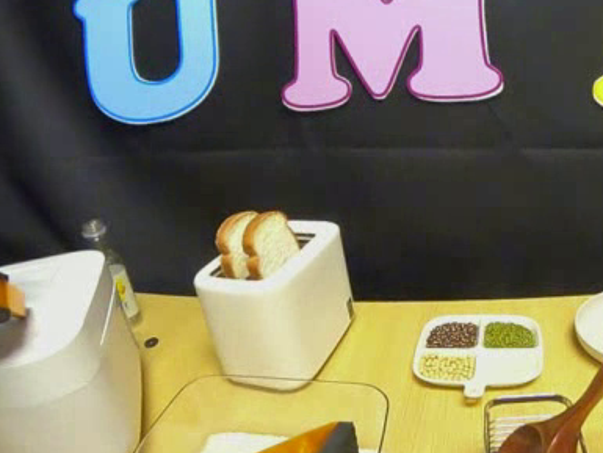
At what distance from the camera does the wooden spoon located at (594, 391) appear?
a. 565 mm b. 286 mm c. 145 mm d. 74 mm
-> b.
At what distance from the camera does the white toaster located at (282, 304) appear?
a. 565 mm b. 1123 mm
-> a.
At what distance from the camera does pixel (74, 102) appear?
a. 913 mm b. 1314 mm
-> a.
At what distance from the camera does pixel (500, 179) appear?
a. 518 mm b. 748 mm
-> b.
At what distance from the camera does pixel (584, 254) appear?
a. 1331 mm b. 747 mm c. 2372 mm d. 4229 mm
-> b.
